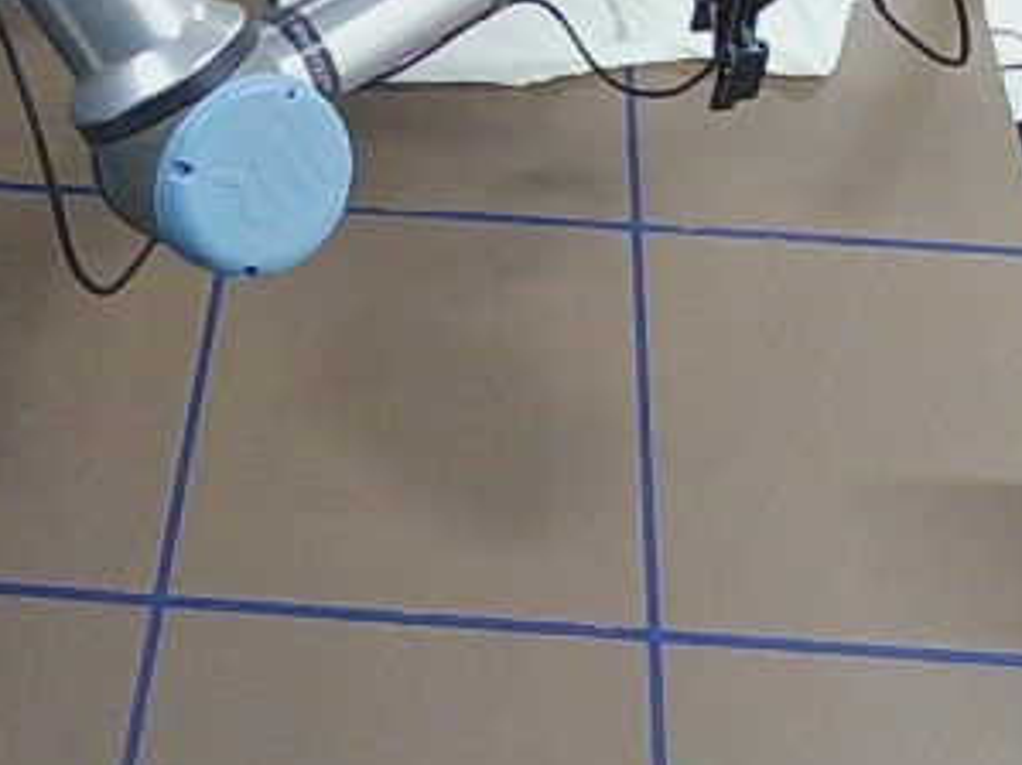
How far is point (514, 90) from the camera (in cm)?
133.4
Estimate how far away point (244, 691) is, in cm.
97.9
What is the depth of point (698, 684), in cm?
98.0
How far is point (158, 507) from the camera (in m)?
1.06
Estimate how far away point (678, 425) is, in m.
1.11
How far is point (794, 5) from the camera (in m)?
1.41
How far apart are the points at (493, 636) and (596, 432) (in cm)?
20.6
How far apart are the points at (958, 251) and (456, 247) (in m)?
0.48
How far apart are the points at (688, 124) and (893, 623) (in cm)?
53.4
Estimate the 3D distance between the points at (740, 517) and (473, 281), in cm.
31.9
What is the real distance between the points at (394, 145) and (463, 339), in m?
0.24
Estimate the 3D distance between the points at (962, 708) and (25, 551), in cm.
75.4
